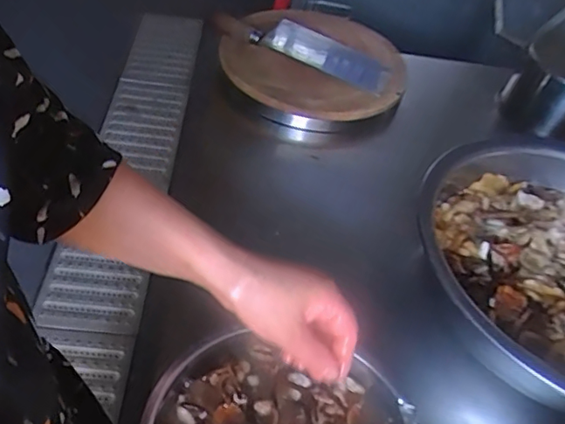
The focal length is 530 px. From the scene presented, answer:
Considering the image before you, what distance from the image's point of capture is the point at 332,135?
2.904 ft

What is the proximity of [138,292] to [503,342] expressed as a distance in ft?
3.868

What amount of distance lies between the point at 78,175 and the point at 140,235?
0.063 meters

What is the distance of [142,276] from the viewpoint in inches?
60.13

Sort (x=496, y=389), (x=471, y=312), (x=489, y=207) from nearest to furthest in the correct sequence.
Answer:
(x=471, y=312), (x=496, y=389), (x=489, y=207)

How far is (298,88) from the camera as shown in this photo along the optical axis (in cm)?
90.0

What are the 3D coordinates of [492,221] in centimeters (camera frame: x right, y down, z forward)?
(27.4, 1.2, 72.0)

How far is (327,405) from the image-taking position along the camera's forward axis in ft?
1.661

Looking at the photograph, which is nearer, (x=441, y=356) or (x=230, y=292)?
(x=230, y=292)

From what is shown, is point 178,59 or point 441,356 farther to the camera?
point 178,59

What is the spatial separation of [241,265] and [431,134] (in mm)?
1069

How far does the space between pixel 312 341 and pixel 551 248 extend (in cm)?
43.5

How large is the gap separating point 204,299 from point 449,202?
0.847m

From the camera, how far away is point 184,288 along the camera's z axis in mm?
1466

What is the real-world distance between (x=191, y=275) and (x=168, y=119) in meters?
1.750

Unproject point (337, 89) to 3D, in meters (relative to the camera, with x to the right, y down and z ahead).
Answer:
(0.091, -0.206, 0.901)

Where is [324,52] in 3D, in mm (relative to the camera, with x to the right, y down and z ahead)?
(76, -293, 980)

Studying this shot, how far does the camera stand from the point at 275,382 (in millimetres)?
520

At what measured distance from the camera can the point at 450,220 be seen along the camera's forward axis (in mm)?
706

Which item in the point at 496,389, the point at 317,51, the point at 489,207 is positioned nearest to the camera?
the point at 496,389

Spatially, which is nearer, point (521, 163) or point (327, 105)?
point (521, 163)

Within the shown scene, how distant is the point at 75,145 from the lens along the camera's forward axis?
1.229ft

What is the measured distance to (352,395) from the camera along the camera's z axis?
521 mm
